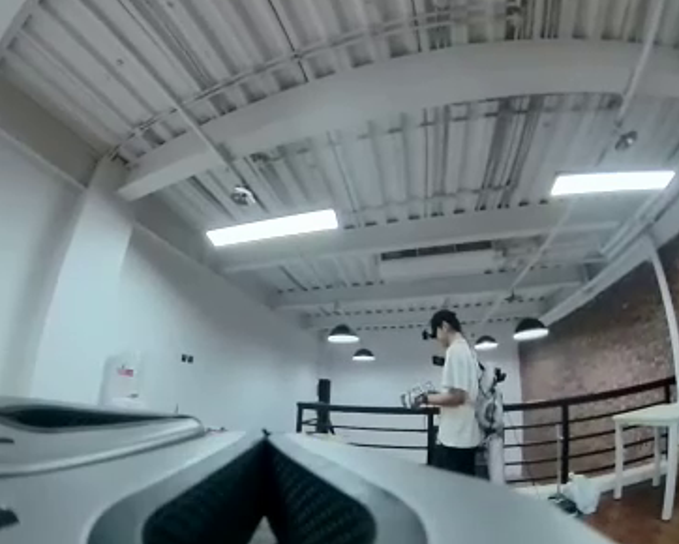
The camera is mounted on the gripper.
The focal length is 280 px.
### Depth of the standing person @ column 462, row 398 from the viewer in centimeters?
166 cm

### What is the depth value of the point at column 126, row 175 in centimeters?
206 cm

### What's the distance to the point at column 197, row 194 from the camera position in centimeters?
269 cm

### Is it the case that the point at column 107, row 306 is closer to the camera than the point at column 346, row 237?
yes

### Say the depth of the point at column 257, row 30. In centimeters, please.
139 cm

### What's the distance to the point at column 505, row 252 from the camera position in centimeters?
375 cm

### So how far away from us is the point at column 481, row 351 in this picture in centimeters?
514 cm

